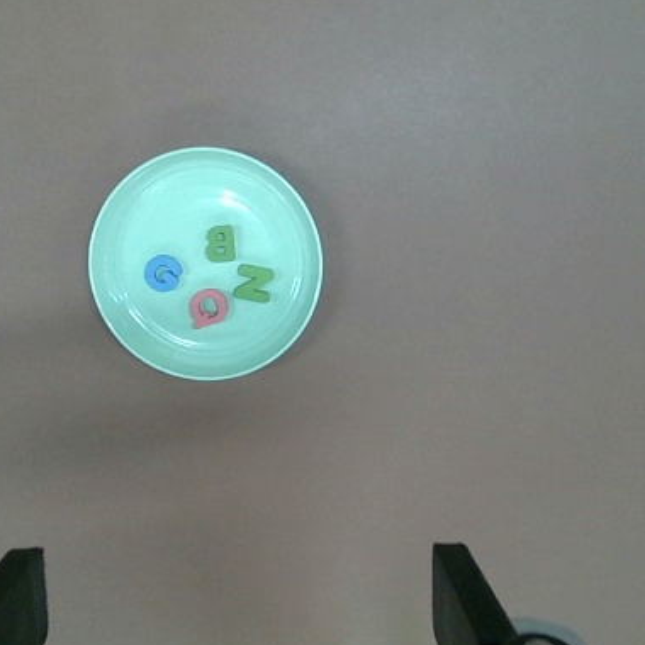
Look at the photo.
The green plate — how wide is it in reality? 19.9 centimetres
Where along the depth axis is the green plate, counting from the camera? 58.1 centimetres
